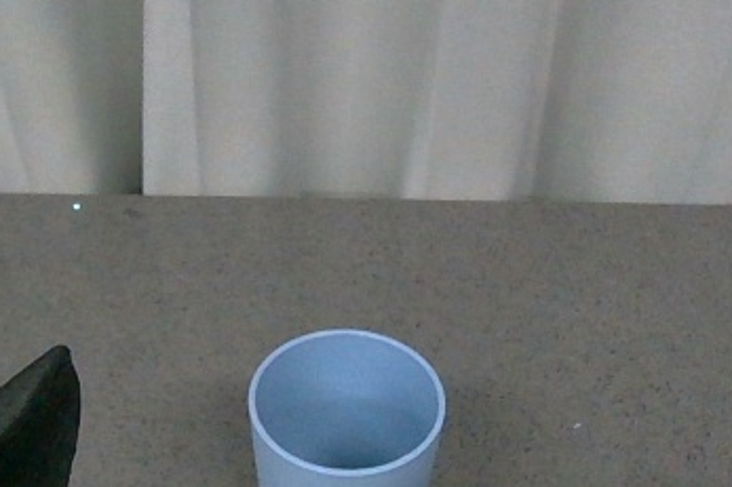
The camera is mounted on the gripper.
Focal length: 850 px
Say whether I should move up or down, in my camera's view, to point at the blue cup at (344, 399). down
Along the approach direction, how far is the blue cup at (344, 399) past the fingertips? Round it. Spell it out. twenty-one centimetres
